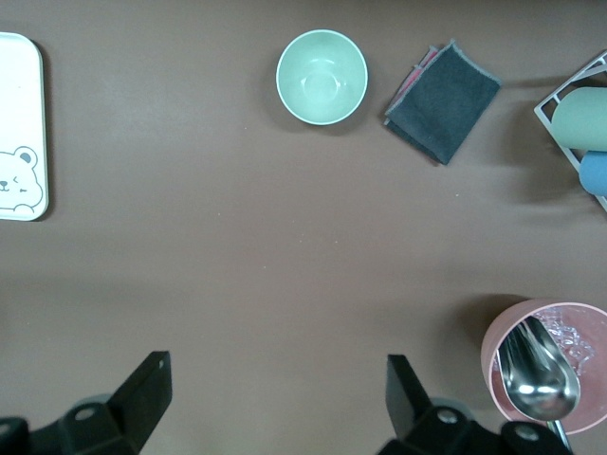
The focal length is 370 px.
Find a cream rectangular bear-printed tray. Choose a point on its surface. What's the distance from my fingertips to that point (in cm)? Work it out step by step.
Where the fingertips would meet: pixel (281, 362), depth: about 16.4 cm
Cream rectangular bear-printed tray: pixel (24, 185), depth: about 55.4 cm
Ahead = object depth - fingertip depth = 55.4 - 16.4 = 39.0 cm
Right of the fingertips: about -41.9 cm
Down from the fingertips: about -12.6 cm
Straight-line distance = sqrt(ahead^2 + right^2 + down^2) = sqrt(39.0^2 + (-41.9)^2 + (-12.6)^2) = 58.6 cm
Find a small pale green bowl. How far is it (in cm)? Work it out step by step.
Location: (321, 71)
Edges: (288, 110), (354, 44)
Apparent size = sqrt((354 - 288)^2 + (110 - 44)^2) = 93 px
Actual size: about 12.1 cm
Depth = focal length * actual size / apparent size = 370 * 12.1 / 93 = 48.1 cm
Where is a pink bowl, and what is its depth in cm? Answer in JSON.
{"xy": [582, 317], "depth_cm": 53.6}
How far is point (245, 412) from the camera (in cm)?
61.9
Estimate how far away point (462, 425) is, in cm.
10.0
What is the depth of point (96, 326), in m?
0.596
